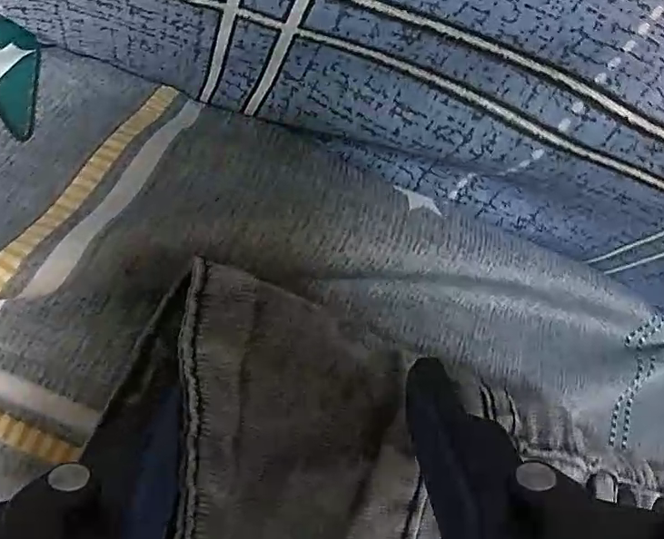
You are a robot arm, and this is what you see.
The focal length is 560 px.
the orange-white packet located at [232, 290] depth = Not in frame.
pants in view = YES.
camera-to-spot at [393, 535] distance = 145 mm.
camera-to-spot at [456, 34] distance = 144 mm.
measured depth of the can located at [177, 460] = Can not found.
